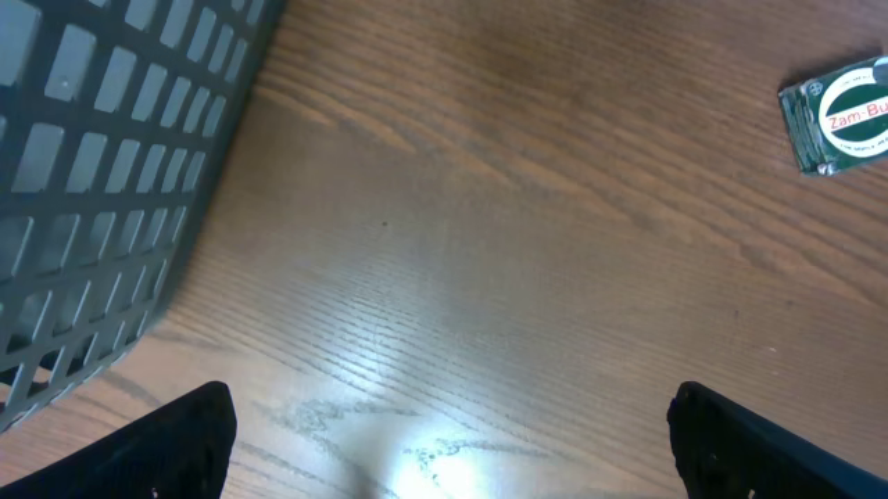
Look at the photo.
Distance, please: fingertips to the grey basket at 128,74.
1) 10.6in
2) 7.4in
2
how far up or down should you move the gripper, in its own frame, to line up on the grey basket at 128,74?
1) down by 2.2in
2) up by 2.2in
2
